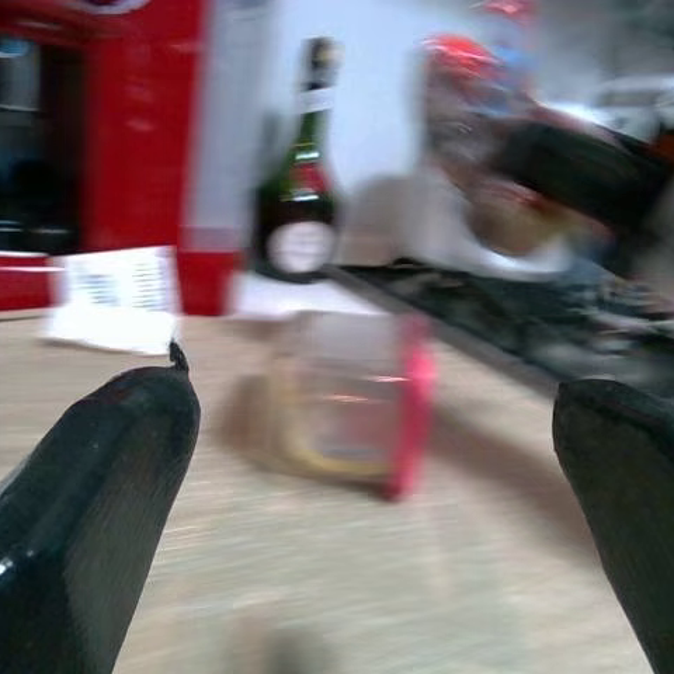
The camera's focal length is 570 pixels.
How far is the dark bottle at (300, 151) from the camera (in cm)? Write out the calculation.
Actual span ≈ 23.9 cm
Edge pixels: (291, 281), (309, 40)
Span in pixels = sqrt((309 - 291)^2 + (281 - 40)^2) = 242 px
Distance from the camera = focal length * actual span / span in pixels = 570 * 23.9 / 242 = 56.3 cm
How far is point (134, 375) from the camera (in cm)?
8.7
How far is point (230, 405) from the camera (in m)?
0.290
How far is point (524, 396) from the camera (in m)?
0.369
